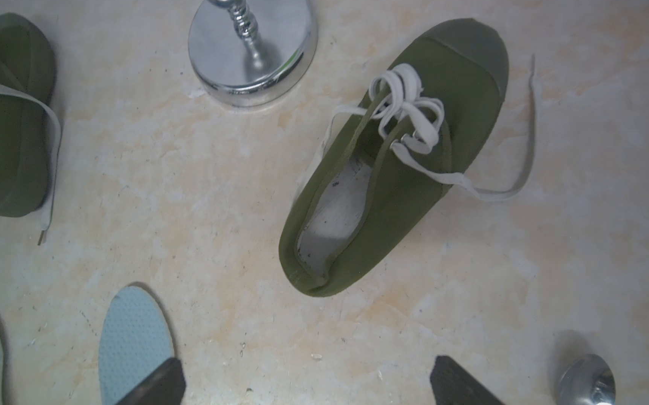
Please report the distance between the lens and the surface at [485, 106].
0.205 meters
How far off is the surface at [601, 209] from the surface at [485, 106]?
0.122 meters
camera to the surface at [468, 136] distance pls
0.203 meters
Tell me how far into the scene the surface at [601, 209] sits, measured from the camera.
0.216 meters
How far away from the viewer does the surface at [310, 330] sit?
0.225 meters
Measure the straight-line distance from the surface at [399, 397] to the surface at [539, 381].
0.105 meters
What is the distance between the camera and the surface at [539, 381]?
0.198 meters
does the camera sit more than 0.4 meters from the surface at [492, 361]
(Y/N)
N
